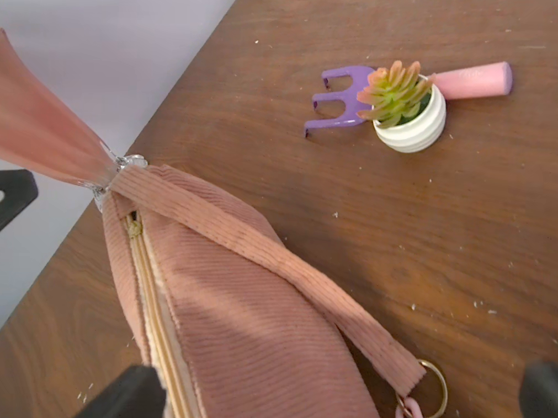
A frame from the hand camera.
Does the direction the gripper faces take it within 40 millimeters of the bag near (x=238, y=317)?
No
Camera-to-bag range?
225 millimeters
